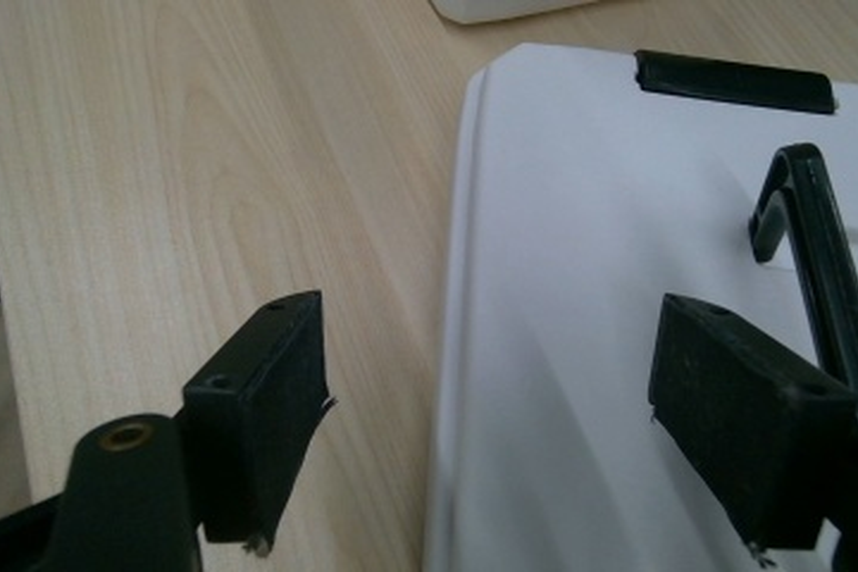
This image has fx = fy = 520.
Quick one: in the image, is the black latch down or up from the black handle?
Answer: up
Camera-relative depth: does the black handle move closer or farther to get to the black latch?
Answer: farther
